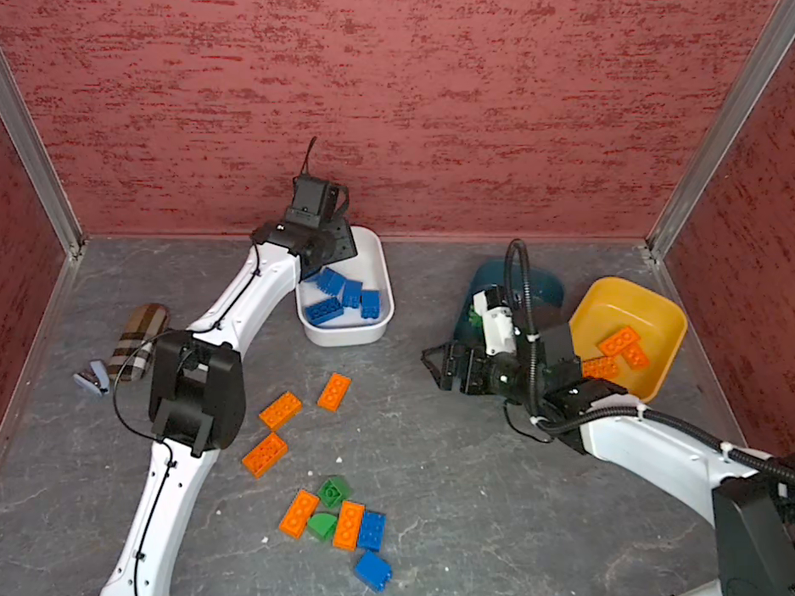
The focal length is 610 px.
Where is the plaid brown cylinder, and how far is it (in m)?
(151, 321), 1.069 m
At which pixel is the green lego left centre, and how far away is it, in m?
(334, 491), 0.887 m
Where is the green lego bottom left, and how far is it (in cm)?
(321, 525), 85.5 cm
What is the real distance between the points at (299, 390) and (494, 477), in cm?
33.5
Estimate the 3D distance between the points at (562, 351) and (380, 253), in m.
0.485
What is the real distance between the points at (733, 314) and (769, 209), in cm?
18.4
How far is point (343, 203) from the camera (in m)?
0.905
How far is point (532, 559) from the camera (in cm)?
85.5
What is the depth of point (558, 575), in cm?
84.1
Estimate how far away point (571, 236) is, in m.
1.275
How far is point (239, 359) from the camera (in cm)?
66.0
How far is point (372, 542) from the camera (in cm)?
84.8
